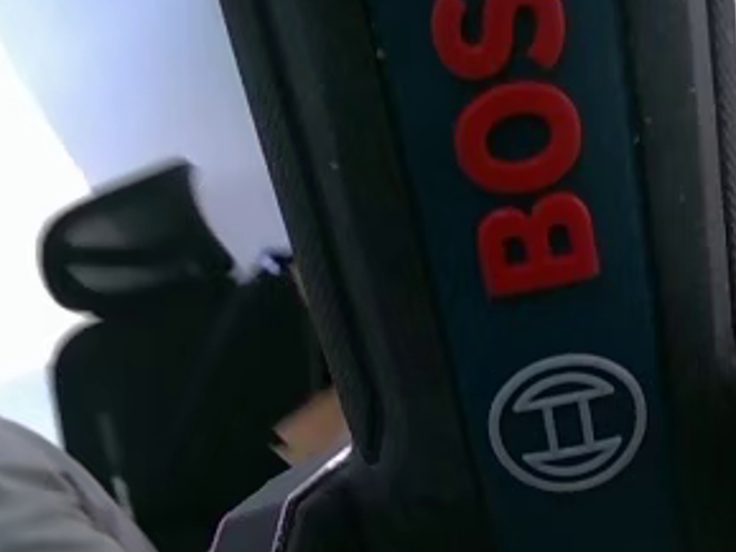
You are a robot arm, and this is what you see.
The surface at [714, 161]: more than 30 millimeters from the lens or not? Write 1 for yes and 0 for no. 1
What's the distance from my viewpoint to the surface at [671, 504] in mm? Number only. 70
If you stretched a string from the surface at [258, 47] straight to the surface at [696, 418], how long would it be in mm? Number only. 39
